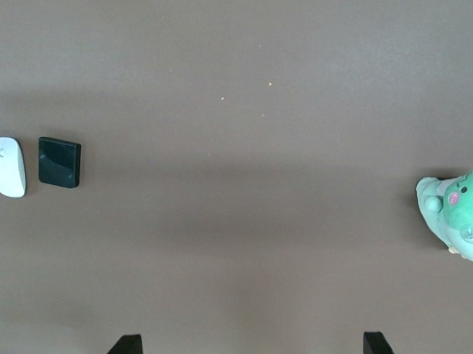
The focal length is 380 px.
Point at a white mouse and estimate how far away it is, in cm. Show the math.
Location: (7, 164)
Endpoints: (3, 137), (10, 196)
Span in pixels = sqrt((10 - 3)^2 + (196 - 137)^2) = 59 px
Real span ≈ 11.1 cm
Distance = focal length * real span / span in pixels = 380 * 11.1 / 59 = 71.5 cm
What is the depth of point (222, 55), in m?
0.599
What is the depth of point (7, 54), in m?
0.650
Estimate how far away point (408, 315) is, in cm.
66.9
